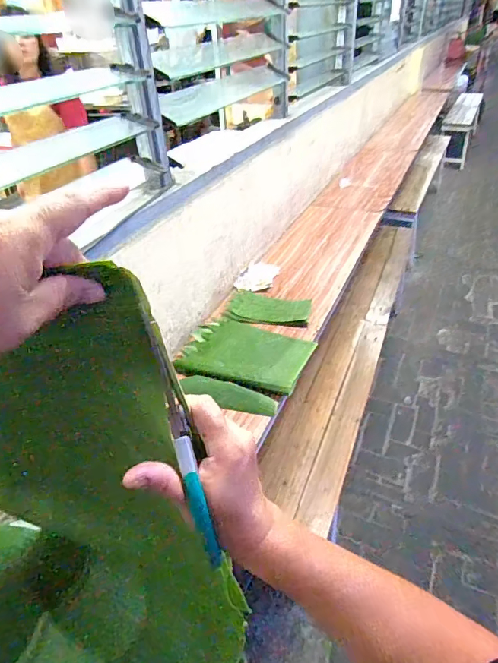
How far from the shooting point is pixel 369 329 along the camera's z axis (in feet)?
5.296

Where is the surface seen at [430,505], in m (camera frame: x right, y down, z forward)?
(0.674, 0.646, 1.581)

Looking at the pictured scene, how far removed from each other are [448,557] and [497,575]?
0.190 m

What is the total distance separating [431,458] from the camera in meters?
1.692

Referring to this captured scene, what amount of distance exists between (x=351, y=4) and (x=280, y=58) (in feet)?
2.163

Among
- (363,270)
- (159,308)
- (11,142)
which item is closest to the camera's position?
(11,142)

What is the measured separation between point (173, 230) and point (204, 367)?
33.8cm

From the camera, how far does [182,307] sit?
3.596ft

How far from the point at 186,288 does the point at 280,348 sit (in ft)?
0.945

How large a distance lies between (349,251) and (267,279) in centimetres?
34.1

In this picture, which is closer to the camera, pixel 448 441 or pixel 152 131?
pixel 152 131

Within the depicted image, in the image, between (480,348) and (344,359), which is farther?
(480,348)

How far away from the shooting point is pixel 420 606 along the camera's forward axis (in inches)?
13.23

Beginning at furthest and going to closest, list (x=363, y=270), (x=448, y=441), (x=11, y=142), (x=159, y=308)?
(x=363, y=270) > (x=448, y=441) > (x=159, y=308) > (x=11, y=142)

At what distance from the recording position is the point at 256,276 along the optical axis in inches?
53.48

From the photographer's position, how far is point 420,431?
1.789 metres

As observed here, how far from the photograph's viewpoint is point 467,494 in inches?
64.39

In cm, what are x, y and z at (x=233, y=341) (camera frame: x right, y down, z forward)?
(-4.1, 2.5, 109.7)

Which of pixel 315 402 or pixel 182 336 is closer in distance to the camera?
pixel 182 336

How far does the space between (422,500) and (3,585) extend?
55.80 inches

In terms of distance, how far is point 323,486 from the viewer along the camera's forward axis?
3.718 ft

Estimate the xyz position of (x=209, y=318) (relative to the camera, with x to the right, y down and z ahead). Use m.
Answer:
(-0.112, -0.037, 1.212)

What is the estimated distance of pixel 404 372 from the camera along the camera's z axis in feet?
6.699
